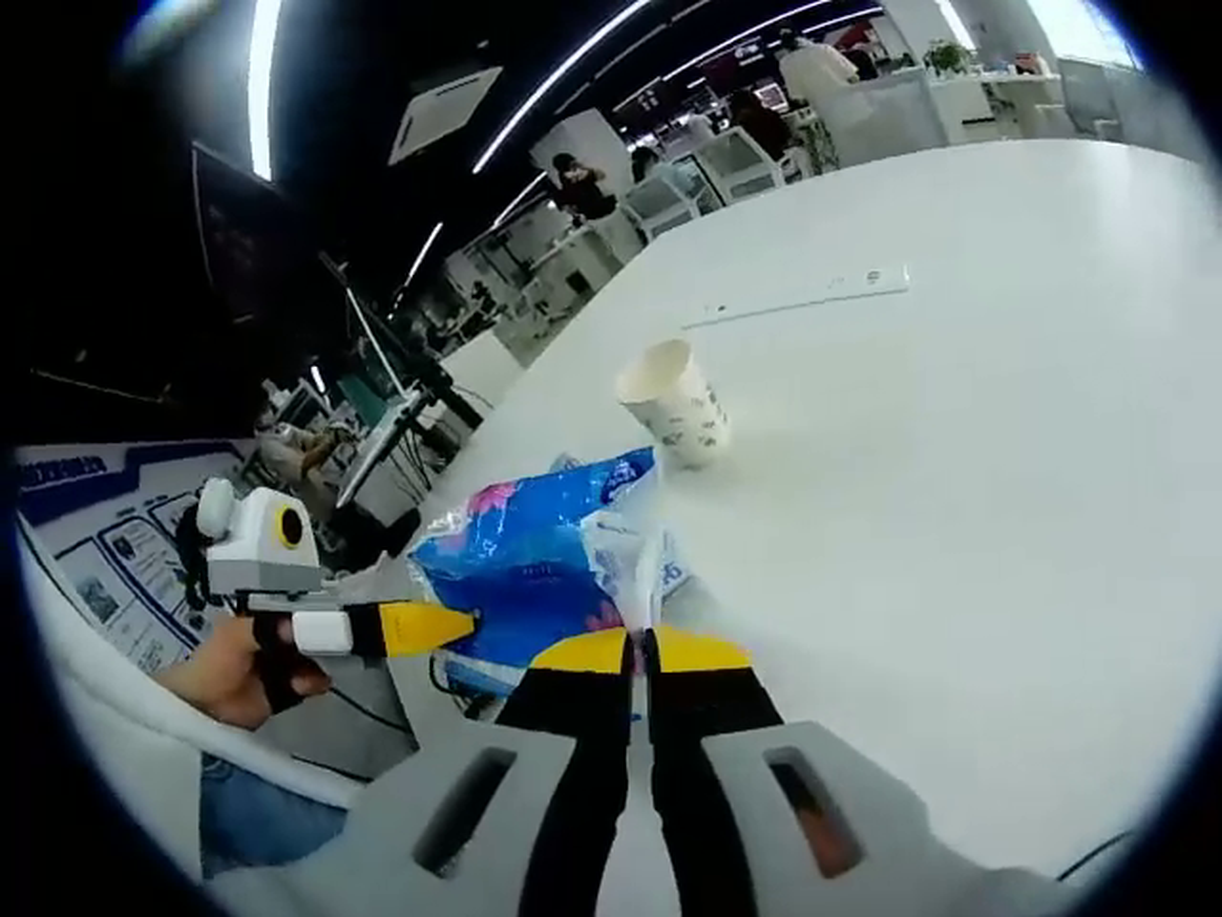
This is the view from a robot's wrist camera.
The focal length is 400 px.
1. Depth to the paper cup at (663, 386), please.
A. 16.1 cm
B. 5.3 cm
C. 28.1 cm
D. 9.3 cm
C
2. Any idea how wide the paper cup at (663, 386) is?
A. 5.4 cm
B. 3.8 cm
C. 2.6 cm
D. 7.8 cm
A
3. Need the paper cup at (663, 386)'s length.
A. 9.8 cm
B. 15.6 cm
A
